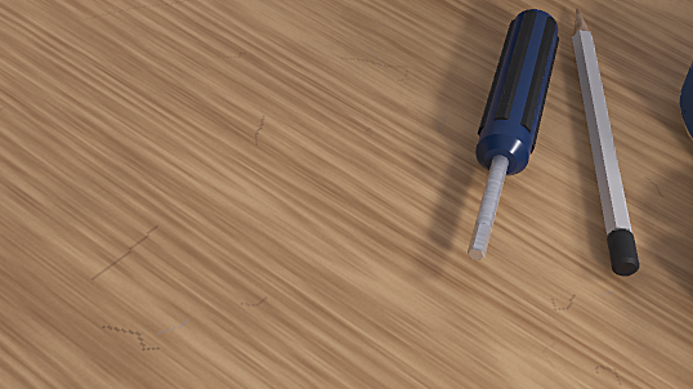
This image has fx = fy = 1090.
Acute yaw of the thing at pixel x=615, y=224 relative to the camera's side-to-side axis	87°
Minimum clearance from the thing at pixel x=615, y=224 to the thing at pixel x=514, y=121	0.007 metres
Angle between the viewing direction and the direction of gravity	46°
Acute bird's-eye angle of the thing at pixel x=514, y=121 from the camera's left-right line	74°
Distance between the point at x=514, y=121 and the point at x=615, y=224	0.042 metres
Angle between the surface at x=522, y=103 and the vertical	84°
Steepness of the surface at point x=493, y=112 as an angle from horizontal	52°
